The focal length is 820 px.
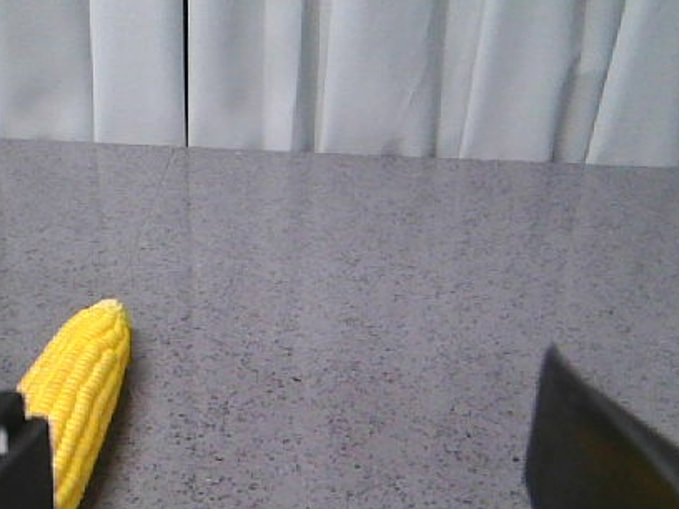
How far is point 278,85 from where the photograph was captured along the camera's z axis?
0.766 metres

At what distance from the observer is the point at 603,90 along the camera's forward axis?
30.96 inches

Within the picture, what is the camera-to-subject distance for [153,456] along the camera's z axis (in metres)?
0.419

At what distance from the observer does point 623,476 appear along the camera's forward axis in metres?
0.092

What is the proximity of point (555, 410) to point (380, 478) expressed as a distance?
0.325 meters

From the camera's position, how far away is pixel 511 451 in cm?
44.7

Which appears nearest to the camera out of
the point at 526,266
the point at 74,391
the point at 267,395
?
the point at 74,391

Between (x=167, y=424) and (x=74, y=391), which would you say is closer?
(x=74, y=391)

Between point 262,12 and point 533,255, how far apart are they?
322mm

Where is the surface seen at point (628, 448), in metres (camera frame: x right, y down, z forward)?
(0.031, 0.021, 0.095)

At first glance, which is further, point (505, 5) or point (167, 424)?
point (505, 5)

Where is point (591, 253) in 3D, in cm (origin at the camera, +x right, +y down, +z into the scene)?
(19.4, -0.1, 65.6)

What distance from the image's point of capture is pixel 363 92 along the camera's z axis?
768 millimetres

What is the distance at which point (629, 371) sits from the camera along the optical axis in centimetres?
52.0

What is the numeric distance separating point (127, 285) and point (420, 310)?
0.662 ft

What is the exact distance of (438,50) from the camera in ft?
2.474

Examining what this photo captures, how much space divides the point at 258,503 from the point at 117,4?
49.7cm

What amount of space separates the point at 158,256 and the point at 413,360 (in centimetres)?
20.8

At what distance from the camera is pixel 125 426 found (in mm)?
436

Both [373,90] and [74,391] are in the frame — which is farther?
[373,90]

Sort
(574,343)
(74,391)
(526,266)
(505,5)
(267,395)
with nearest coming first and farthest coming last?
1. (74,391)
2. (267,395)
3. (574,343)
4. (526,266)
5. (505,5)

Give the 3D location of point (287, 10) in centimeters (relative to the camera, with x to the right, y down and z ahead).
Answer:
(-4.7, -21.9, 72.8)

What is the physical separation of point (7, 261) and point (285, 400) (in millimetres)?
247
